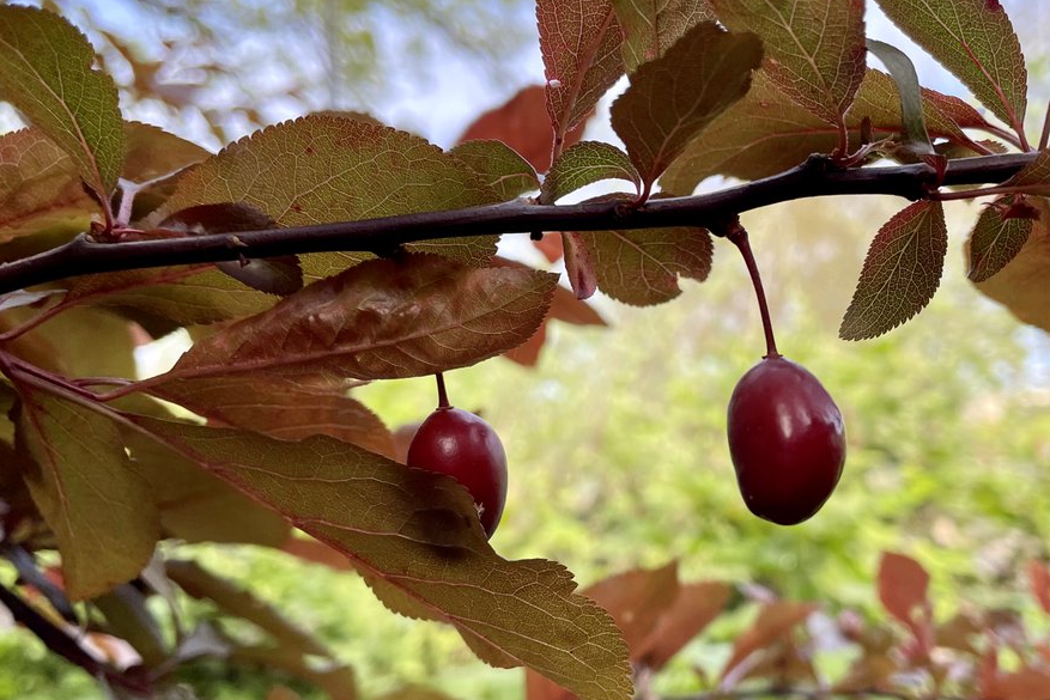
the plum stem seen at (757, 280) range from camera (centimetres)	16.9
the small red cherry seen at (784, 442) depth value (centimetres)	16.7
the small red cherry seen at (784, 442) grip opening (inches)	0.5
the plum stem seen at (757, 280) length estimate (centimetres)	1.5
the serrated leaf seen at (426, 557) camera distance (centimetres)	16.4
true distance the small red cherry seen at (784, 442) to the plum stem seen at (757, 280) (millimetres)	19
